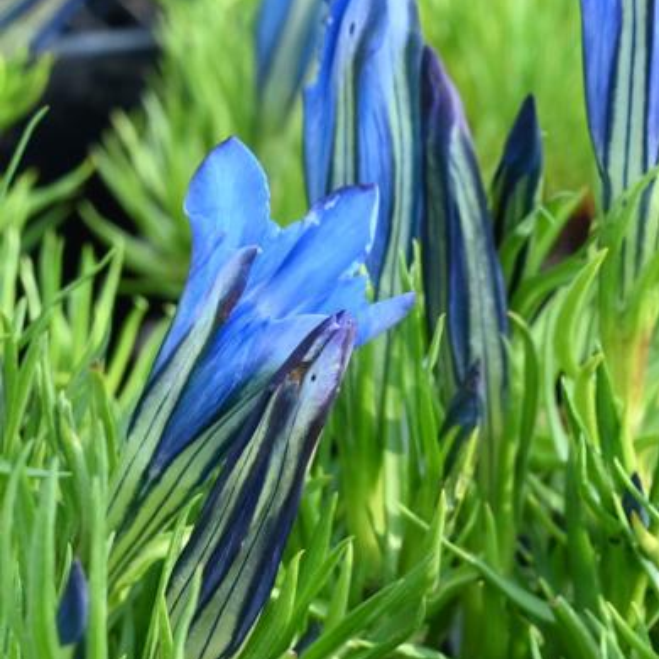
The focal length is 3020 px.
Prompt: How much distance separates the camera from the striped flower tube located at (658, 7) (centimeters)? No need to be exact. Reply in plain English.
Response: The striped flower tube located at (658, 7) sits 38 cm from the camera.

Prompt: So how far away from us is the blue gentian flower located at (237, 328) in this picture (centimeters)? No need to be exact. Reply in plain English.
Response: The distance from the camera to the blue gentian flower located at (237, 328) is 34 cm.

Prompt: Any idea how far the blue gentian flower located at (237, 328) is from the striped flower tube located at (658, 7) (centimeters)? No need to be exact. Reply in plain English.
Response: The distance from the blue gentian flower located at (237, 328) to the striped flower tube located at (658, 7) is 7 cm.

